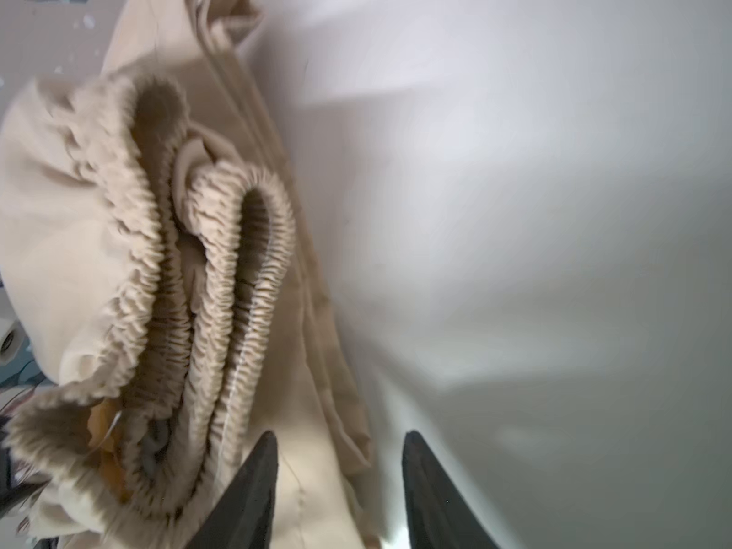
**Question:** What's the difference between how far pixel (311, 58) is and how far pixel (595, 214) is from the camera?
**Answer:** 7.7 centimeters

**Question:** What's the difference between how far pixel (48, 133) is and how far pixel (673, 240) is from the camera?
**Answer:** 2.1 centimeters

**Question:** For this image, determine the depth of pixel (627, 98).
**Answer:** 8.8 centimeters

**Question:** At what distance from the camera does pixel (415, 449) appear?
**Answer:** 8.6 centimeters

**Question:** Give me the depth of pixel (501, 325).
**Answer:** 10.1 centimeters

